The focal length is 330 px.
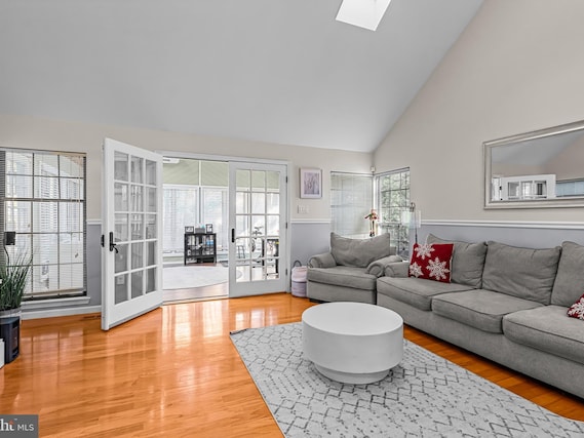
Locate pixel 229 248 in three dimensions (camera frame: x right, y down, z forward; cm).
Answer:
(-87, 41, 458)

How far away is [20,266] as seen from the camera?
336 cm

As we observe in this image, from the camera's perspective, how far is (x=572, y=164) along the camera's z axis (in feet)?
9.28

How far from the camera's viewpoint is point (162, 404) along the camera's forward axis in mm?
2070

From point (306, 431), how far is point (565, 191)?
295cm

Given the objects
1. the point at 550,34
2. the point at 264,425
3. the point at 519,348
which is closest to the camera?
the point at 264,425

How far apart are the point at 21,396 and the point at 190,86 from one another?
318cm

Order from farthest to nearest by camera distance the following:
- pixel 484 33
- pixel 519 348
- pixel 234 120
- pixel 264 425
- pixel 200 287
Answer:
pixel 200 287, pixel 234 120, pixel 484 33, pixel 519 348, pixel 264 425

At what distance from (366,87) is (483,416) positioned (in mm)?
3691

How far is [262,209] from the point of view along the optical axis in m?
4.77

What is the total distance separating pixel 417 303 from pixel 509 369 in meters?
0.87

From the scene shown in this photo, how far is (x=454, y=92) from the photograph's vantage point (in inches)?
154

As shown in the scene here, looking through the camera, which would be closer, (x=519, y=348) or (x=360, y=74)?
(x=519, y=348)

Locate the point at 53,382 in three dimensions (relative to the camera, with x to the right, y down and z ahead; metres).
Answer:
(-1.69, 1.16, 2.35)

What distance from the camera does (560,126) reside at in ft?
9.43

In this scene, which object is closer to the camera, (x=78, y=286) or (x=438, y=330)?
(x=438, y=330)

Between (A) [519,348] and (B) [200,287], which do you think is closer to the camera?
(A) [519,348]

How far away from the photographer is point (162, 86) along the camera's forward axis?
12.2 feet

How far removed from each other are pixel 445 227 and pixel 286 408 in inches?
120

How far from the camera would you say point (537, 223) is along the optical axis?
3.08m

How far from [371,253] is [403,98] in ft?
7.16

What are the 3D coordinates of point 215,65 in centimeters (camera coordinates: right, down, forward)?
(-84, -168, 359)

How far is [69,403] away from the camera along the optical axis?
2079 millimetres
